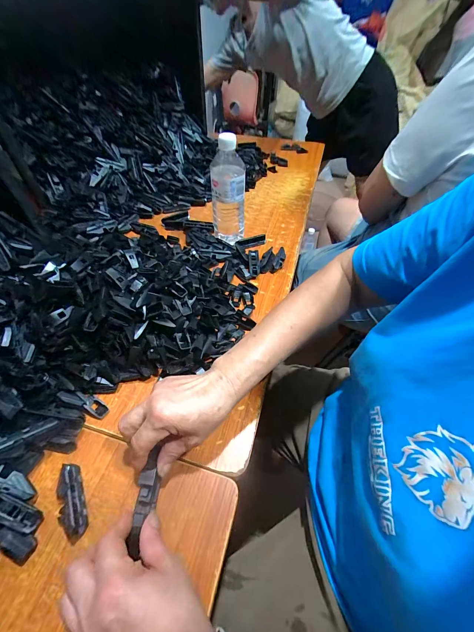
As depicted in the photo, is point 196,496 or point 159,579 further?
point 196,496

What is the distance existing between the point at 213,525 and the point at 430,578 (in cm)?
19.6

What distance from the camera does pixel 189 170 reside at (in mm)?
789

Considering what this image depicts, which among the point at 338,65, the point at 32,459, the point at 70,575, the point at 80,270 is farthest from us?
the point at 338,65

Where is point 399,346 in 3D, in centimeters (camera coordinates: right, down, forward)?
(14.7, 2.7, 24.0)

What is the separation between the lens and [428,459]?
0.194 meters

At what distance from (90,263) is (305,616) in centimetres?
54.2

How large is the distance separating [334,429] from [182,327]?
0.261 meters

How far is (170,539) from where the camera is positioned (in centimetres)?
27.8

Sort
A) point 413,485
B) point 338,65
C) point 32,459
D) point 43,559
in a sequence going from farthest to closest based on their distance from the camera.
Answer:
point 338,65, point 32,459, point 43,559, point 413,485

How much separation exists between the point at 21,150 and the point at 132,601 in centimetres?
81.2

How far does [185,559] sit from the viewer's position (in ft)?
0.881

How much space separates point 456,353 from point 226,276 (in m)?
0.388

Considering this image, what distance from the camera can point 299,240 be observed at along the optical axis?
2.067ft

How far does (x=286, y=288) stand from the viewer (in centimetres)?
52.1

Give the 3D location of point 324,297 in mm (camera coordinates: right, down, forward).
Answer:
(109, -23, 329)

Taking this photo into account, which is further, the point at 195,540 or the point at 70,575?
the point at 195,540

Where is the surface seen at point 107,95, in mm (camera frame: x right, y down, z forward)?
(-354, -605, 725)

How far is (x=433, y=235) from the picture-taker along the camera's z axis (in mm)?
230

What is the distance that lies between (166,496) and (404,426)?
0.848 feet

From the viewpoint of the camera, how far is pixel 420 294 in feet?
0.757

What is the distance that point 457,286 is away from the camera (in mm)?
208

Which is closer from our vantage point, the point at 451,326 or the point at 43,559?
the point at 451,326
